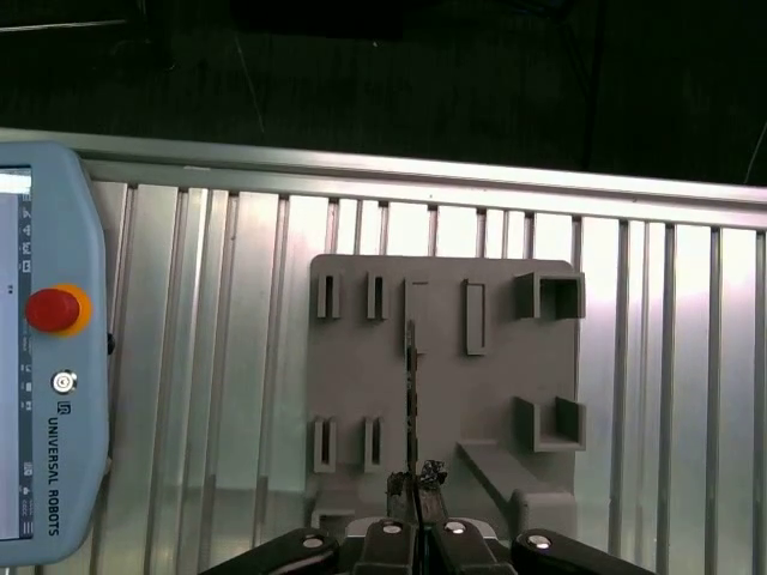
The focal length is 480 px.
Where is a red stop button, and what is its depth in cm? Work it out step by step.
Position in the image: (52, 308)
Opposite edges: (52, 289), (52, 332)
Apparent size = 332 - 289 = 43 px
True size ≈ 2.8 cm
Depth = focal length × true size / apparent size = 480 × 2.8 / 43 = 31.3 cm
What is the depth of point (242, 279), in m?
0.37
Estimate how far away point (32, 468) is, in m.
0.32
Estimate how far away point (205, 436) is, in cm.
35.9
